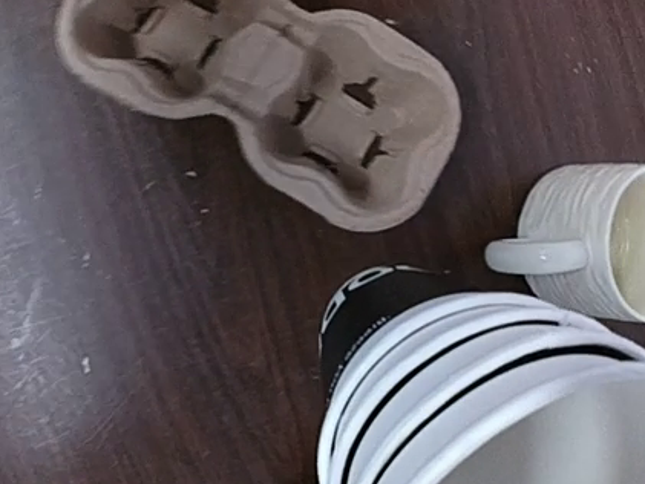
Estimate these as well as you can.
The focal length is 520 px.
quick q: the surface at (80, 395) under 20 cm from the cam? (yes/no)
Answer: No.
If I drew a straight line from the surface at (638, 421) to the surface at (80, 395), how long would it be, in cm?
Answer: Best guess: 28.1 cm.
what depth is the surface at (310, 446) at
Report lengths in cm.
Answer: Close to 30.0 cm.
